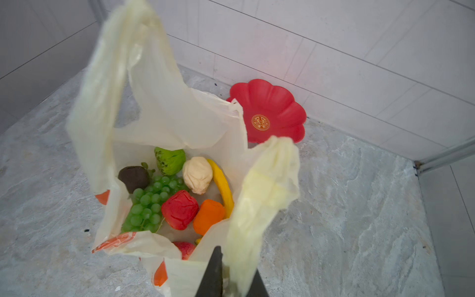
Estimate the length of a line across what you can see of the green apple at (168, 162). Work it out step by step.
Actual size ≈ 5.5 cm
Edge pixels: (168, 175), (170, 150)
Size in the image = √((170 - 168)² + (175 - 150)²) = 25 px
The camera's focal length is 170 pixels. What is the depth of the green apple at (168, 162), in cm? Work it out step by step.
Distance from the camera = focal length × actual size / size in the image = 170 × 5.5 / 25 = 37.4 cm
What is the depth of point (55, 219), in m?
0.340
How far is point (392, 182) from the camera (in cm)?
51.8
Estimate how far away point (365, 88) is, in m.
0.476
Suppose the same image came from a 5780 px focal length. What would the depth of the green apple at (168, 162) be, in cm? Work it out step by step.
Distance from the camera = focal length × actual size / size in the image = 5780 × 5.5 / 25 = 1271.6 cm
